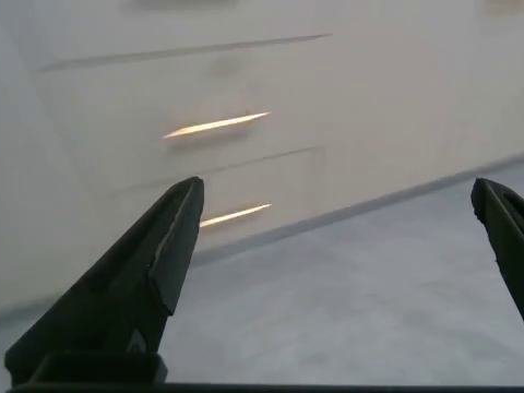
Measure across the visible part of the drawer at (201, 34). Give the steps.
True size ≈ 40.1 cm
Opposite edges: (11, 34), (309, 34)
Size in the image = 309 − 11 = 298 px
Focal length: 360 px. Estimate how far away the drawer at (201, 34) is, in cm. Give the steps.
Distance = focal length × true size ÷ size in the image = 360 × 40.1 ÷ 298 = 48.4 cm
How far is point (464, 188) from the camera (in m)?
1.196
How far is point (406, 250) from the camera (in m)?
0.989
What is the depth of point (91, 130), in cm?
53.3
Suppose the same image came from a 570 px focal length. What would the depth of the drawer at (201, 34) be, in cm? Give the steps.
Distance = focal length × true size ÷ size in the image = 570 × 40.1 ÷ 298 = 76.7 cm
